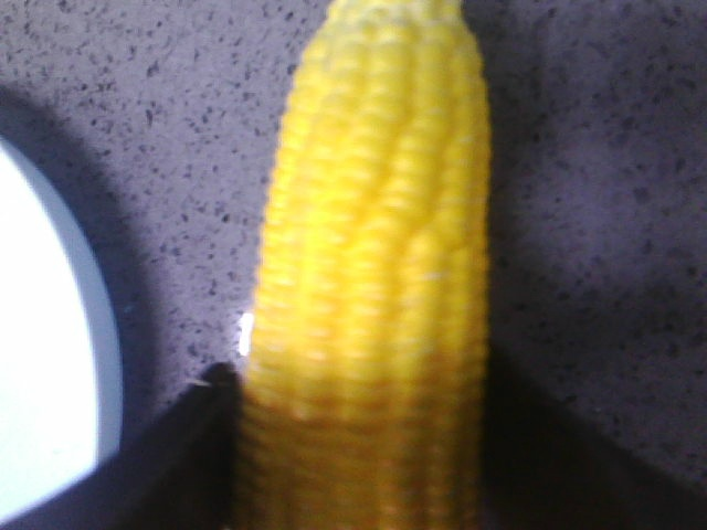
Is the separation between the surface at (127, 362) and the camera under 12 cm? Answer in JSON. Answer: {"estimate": false}
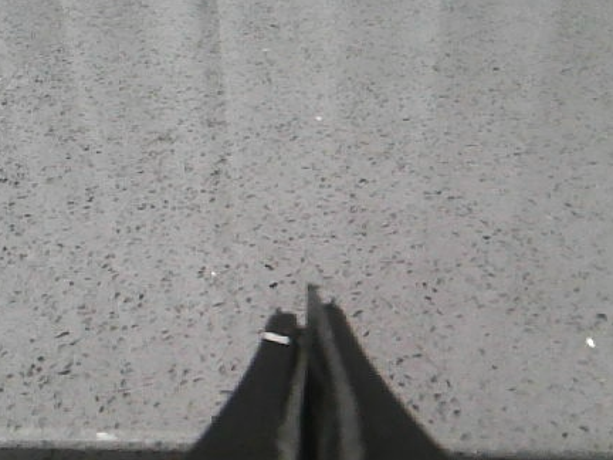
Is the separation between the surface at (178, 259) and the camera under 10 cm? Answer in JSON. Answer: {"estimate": false}
